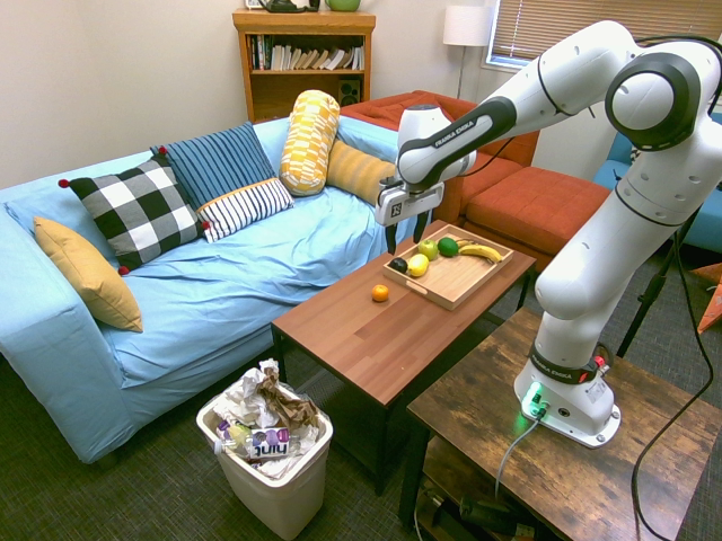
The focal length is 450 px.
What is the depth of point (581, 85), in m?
0.661
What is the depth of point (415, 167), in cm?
84.4
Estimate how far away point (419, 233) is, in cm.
113.6
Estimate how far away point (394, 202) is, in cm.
99.9
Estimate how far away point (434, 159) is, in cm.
82.1
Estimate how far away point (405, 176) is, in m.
0.869
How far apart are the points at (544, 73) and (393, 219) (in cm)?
43.9
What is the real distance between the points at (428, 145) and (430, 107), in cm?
14.7
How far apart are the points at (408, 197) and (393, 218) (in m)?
0.061
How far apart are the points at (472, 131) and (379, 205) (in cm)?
29.7
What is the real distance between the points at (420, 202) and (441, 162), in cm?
24.8
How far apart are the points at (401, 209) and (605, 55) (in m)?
0.498
